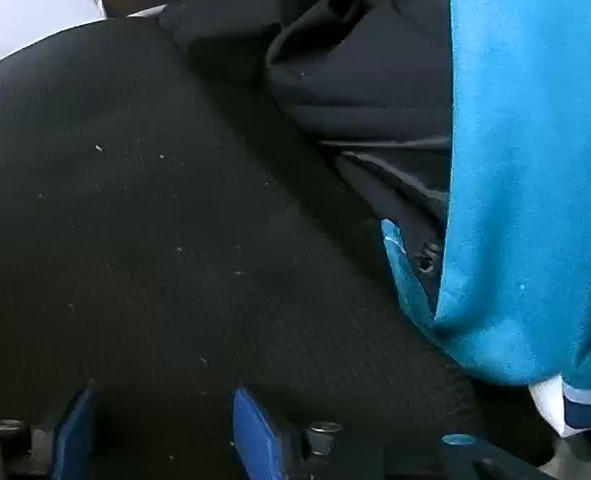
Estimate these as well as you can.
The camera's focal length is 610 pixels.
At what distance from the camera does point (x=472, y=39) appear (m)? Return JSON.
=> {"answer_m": 0.171}
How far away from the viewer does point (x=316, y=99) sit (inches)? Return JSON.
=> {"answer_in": 13.0}
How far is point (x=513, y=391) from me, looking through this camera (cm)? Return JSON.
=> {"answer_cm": 20.0}
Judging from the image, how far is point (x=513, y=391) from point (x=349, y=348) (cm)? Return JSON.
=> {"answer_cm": 7.0}
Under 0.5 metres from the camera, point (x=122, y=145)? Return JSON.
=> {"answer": true}
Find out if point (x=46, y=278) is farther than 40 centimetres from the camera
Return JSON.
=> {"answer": false}
